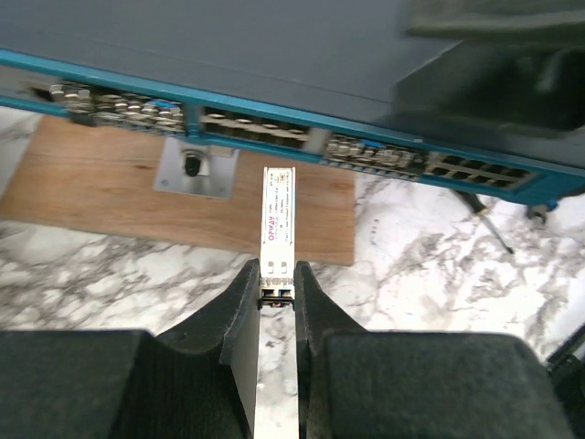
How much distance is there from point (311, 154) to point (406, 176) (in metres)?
0.057

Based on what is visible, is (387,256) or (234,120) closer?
(234,120)

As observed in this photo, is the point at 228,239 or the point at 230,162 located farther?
the point at 230,162

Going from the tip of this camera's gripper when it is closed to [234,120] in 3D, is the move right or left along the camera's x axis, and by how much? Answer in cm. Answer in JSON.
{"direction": "left", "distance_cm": 2.5}

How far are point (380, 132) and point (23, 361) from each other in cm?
17.6

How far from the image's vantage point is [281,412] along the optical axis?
0.392m

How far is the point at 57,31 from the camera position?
16.6cm

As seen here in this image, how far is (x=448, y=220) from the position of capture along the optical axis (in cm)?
53.1

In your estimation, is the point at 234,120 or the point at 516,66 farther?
the point at 234,120

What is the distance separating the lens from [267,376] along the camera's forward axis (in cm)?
40.5

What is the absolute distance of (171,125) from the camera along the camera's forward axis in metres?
0.185

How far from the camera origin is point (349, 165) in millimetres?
205

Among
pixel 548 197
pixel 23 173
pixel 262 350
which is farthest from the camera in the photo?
pixel 23 173

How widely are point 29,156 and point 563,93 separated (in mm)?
547

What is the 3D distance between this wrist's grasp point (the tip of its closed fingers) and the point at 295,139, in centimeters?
8.4

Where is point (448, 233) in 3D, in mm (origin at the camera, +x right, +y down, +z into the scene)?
(223, 14, 521)

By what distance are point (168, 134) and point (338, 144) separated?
92mm

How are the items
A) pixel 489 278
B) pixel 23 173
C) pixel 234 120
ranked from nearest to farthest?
pixel 234 120, pixel 23 173, pixel 489 278

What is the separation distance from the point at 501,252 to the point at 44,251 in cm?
61.0

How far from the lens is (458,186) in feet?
0.744

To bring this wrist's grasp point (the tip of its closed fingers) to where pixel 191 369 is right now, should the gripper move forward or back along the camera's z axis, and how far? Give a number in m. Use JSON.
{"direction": "back", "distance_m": 0.102}

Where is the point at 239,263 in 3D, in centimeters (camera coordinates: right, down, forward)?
(-7.1, 5.0, 45.3)

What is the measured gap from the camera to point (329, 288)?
45.9cm

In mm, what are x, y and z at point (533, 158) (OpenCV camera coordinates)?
(134, -37, 200)

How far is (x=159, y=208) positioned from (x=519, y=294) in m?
0.504

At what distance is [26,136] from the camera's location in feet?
1.568

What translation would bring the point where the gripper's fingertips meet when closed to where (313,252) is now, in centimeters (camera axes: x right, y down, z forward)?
(2.9, 1.8, 31.4)
